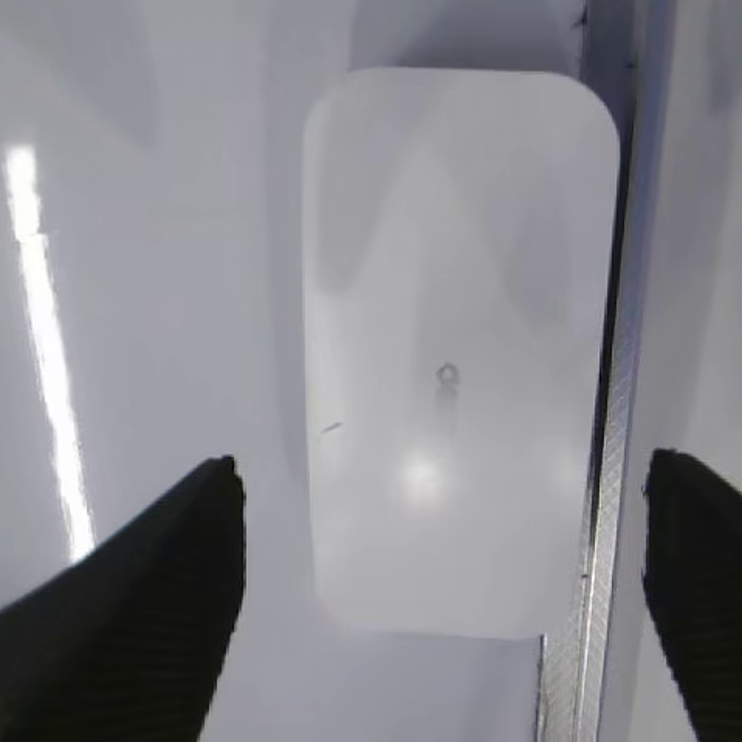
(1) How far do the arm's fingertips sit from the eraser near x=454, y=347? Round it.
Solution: 0.05 meters
